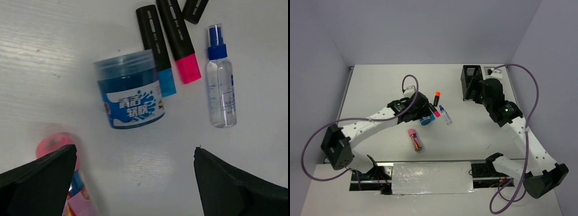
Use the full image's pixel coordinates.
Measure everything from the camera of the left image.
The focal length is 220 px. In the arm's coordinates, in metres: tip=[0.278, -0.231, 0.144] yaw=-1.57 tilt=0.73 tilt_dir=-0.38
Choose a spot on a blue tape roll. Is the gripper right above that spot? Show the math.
Blue tape roll: at (129, 98)
Spot straight below the gripper: (111, 125)
Offset right in the picture ≈ 0.015 m
Offset up in the picture ≈ 0.031 m
Picture right, in the arm's axes = (cos(yaw), sin(yaw)) = (cos(-1.57), sin(-1.57)) = (0.001, -1.000)
Picture up, in the arm's axes = (-sin(yaw), cos(yaw)) = (1.000, 0.001)
Move = offset right × picture right + offset up × picture up = 0.015 × (0.001, -1.000) + 0.031 × (1.000, 0.001) = (0.031, -0.015) m
New position = tip + move = (0.278, -0.231) + (0.031, -0.015) = (0.309, -0.246) m
Distance to move = √(0.031² + (-0.015)²) = 0.034 m
Lined up (within 0.02 m)? 0.034 ≥ 0.02, so no
